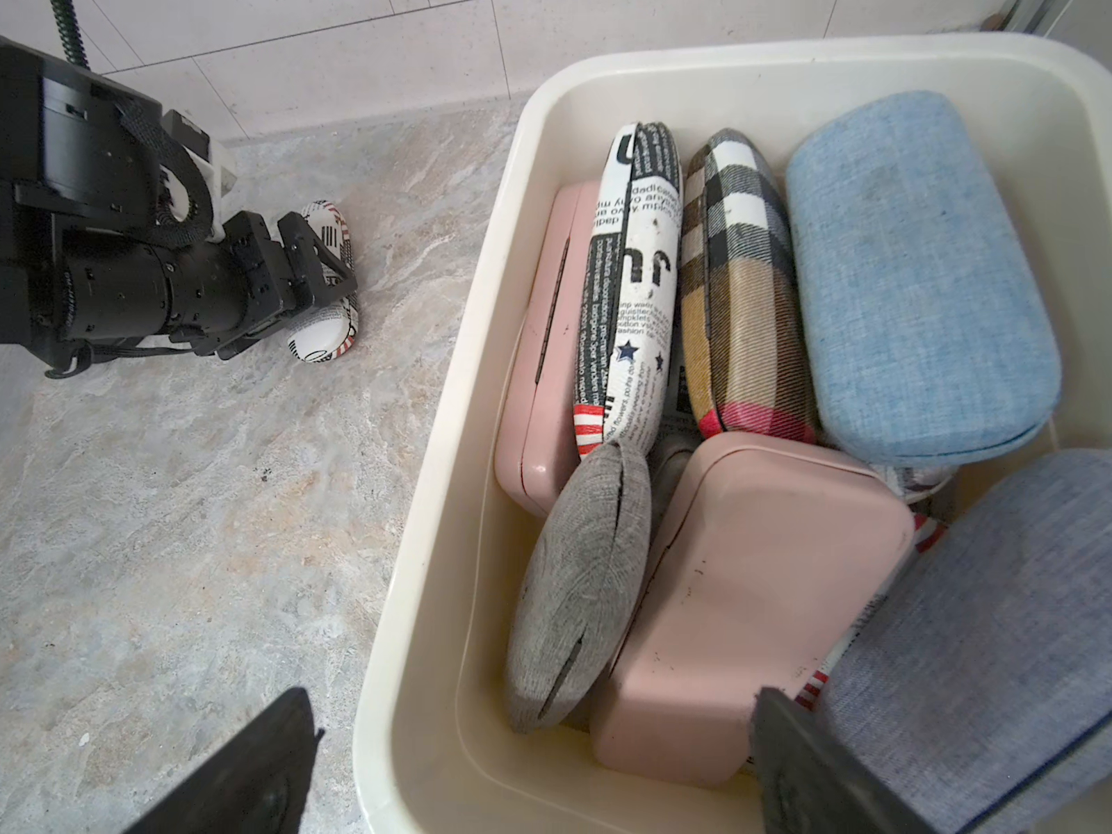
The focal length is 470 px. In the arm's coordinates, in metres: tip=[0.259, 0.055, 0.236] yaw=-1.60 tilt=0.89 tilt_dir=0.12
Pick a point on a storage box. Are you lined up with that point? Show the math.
Storage box: pixel (445, 769)
Going straight down, the gripper lands at: (572, 688)
Offset right in the picture ≈ -0.050 m
Offset up in the picture ≈ -0.027 m
Picture right, in the arm's axes = (cos(yaw), sin(yaw)) = (cos(-1.60), sin(-1.60)) = (-0.029, -1.000)
Picture up, in the arm's axes = (-sin(yaw), cos(yaw)) = (1.000, -0.029)
Move = offset right * picture right + offset up * picture up = -0.050 * (-0.029, -1.000) + (-0.027) * (1.000, -0.029) = (-0.026, 0.051) m
New position = tip + move = (0.259, 0.055) + (-0.026, 0.051) = (0.233, 0.106) m
Length of the move = sqrt((-0.026)^2 + 0.051^2) = 0.057 m
Lined up (within 0.02 m)? 0.057 >= 0.02, so no
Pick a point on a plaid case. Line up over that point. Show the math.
Plaid case: pixel (747, 366)
Going straight down, the gripper lands at: (572, 688)
Offset right in the picture ≈ 0.072 m
Offset up in the picture ≈ 0.103 m
Picture right, in the arm's axes = (cos(yaw), sin(yaw)) = (cos(-1.60), sin(-1.60)) = (-0.029, -1.000)
Picture up, in the arm's axes = (-sin(yaw), cos(yaw)) = (1.000, -0.029)
Move = offset right * picture right + offset up * picture up = 0.072 * (-0.029, -1.000) + 0.103 * (1.000, -0.029) = (0.101, -0.075) m
New position = tip + move = (0.259, 0.055) + (0.101, -0.075) = (0.360, -0.020) m
Length of the move = sqrt(0.101^2 + (-0.075)^2) = 0.126 m
Lined up already (within 0.02 m)? 0.126 >= 0.02, so no
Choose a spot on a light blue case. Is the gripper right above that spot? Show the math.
Light blue case: pixel (928, 325)
Going straight down, the gripper lands at: (572, 688)
Offset right in the picture ≈ 0.123 m
Offset up in the picture ≈ 0.102 m
Picture right, in the arm's axes = (cos(yaw), sin(yaw)) = (cos(-1.60), sin(-1.60)) = (-0.029, -1.000)
Picture up, in the arm's axes = (-sin(yaw), cos(yaw)) = (1.000, -0.029)
Move = offset right * picture right + offset up * picture up = 0.123 * (-0.029, -1.000) + 0.102 * (1.000, -0.029) = (0.098, -0.126) m
New position = tip + move = (0.259, 0.055) + (0.098, -0.126) = (0.357, -0.071) m
Length of the move = sqrt(0.098^2 + (-0.126)^2) = 0.160 m
Lined up (within 0.02 m)? 0.160 >= 0.02, so no
